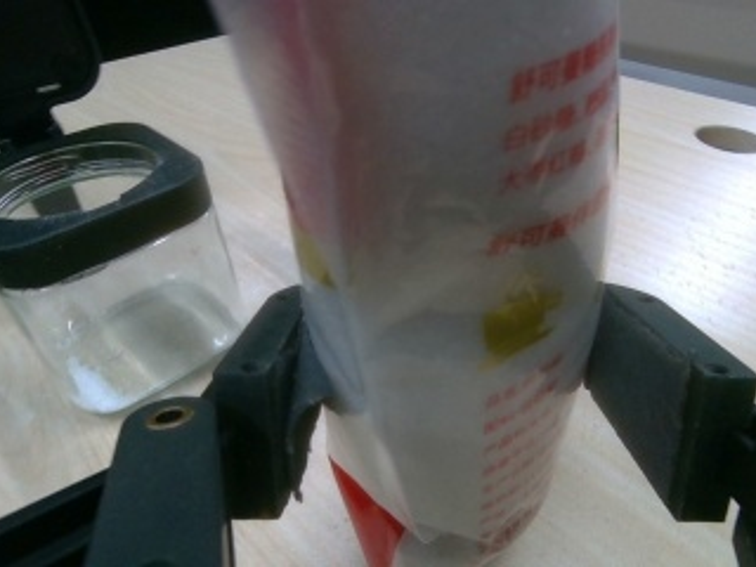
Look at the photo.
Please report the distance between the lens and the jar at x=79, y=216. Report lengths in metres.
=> Roughly 0.15 metres.
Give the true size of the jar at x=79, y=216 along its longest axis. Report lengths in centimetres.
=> Roughly 10 centimetres.
